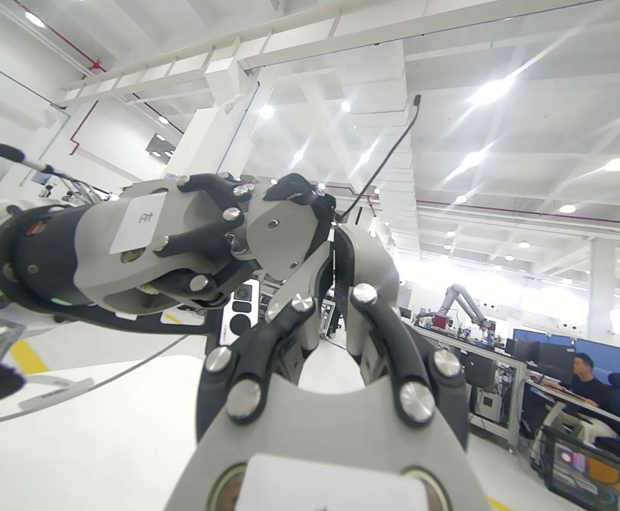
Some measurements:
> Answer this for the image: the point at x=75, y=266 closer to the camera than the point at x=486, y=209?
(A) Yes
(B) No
(A) Yes
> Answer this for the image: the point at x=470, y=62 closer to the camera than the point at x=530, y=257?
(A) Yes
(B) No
(A) Yes
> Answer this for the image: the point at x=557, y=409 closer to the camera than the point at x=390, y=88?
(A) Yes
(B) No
(A) Yes
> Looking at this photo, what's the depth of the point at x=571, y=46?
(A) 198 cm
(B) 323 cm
(A) 198 cm
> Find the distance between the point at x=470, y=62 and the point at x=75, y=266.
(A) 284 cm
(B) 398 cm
(B) 398 cm
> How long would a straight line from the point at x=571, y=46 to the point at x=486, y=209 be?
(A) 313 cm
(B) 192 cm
(A) 313 cm
